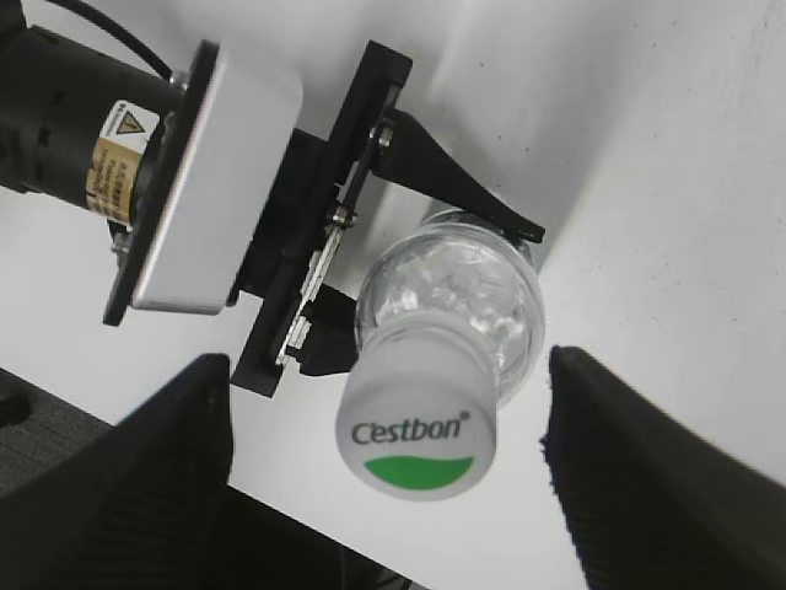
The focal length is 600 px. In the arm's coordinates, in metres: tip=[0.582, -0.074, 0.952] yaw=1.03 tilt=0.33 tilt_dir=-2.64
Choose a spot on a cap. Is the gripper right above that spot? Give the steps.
Cap: at (419, 425)
Going straight down, the gripper lands at: (390, 398)
Gap right in the picture ≈ 0.008 m
Gap up in the picture ≈ -0.001 m
Picture right, in the arm's axes = (cos(yaw), sin(yaw)) = (cos(1.03), sin(1.03)) = (0.515, 0.857)
Picture up, in the arm's axes = (-sin(yaw), cos(yaw)) = (-0.857, 0.515)
Move = gap right * picture right + gap up * picture up = 0.008 * (0.515, 0.857) + (-0.001) * (-0.857, 0.515) = (0.005, 0.006) m
New position = tip + move = (0.582, -0.074) + (0.005, 0.006) = (0.587, -0.068) m
Length of the move = sqrt(0.005^2 + 0.006^2) = 0.008 m
Lined up (within 0.02 m)? 0.008 < 0.02, so yes
